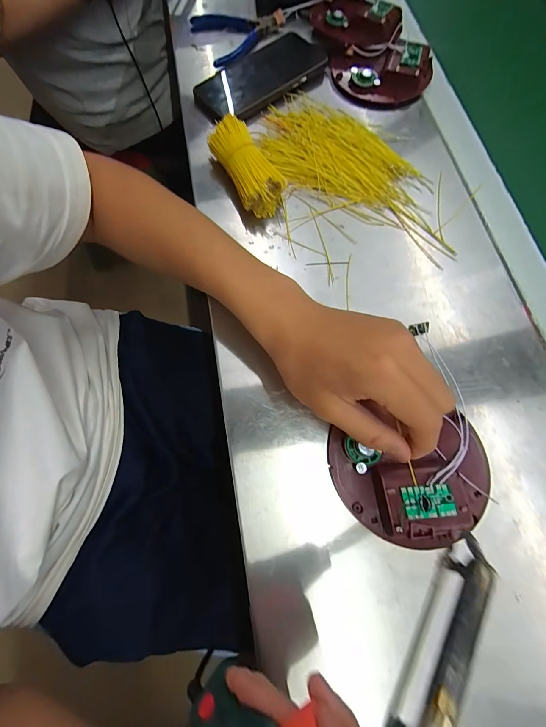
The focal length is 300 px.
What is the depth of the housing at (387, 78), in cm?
36.5
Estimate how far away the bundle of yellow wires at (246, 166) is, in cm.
32.3
